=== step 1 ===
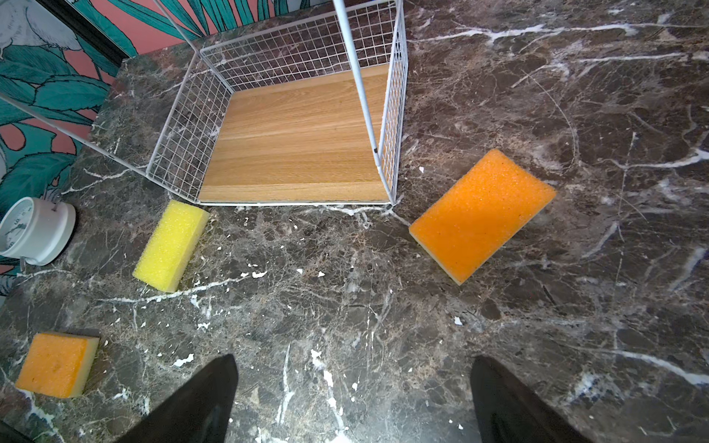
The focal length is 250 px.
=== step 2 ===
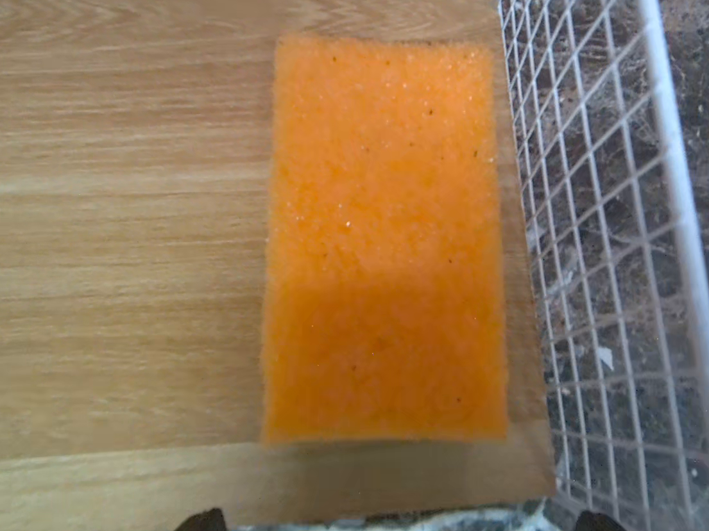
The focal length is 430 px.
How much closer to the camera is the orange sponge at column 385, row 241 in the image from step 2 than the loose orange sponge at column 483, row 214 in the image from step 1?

110 mm

